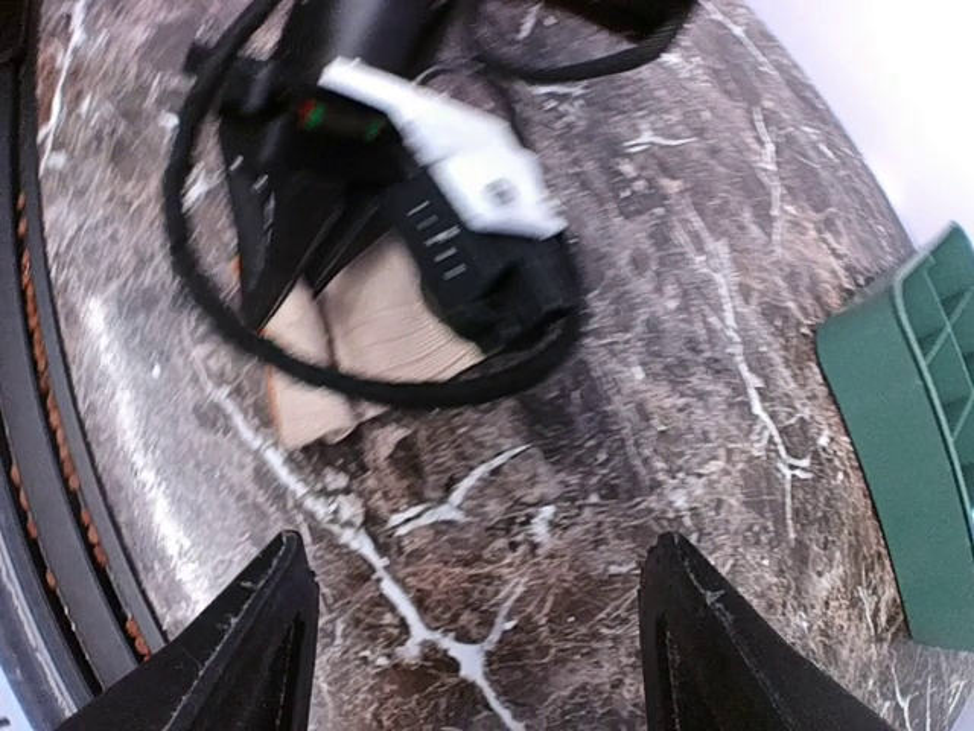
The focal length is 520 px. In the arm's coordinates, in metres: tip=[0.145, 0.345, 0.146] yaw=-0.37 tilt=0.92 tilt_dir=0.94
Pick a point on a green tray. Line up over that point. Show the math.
Green tray: at (898, 354)
Spot straight below the gripper: (373, 525)
Gap right in the image ≈ 0.287 m
Gap up in the image ≈ 0.080 m
Image right, in the arm's axes = (cos(yaw), sin(yaw)) = (cos(-0.37), sin(-0.37)) = (0.932, -0.362)
Image up, in the arm's axes = (-sin(yaw), cos(yaw)) = (0.362, 0.932)
Move = gap right * image right + gap up * image up = 0.287 * (0.932, -0.362) + 0.080 * (0.362, 0.932) = (0.296, -0.029) m
Target = tip + move = (0.145, 0.345) + (0.296, -0.029) = (0.441, 0.316) m
Length of the move = sqrt(0.296^2 + (-0.029)^2) = 0.297 m
Lined up already (within 0.02 m)? 0.297 >= 0.02, so no
